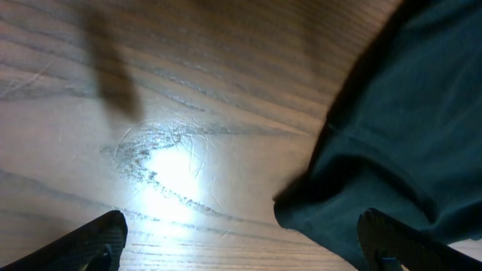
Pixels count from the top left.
Prompt: How far past the fingertips, in the pointing direction, is the dark cloth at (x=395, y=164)? No need to be exact.
Response: 86 millimetres

Prompt: how far left-right is the dark cloth relative to the hand
No need to be exact.
Response: right by 117 millimetres

